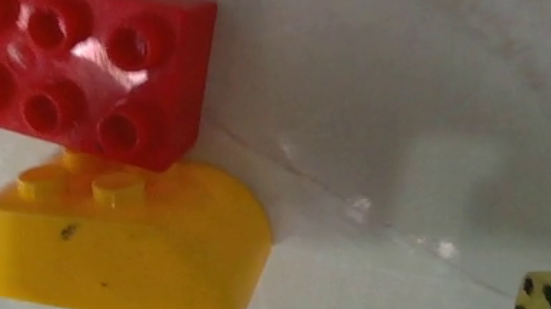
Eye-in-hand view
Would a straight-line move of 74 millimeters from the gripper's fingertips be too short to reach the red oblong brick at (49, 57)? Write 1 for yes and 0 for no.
0
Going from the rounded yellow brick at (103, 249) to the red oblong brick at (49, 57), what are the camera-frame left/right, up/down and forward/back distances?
left: 12 millimeters; up: 34 millimeters; forward: 6 millimeters
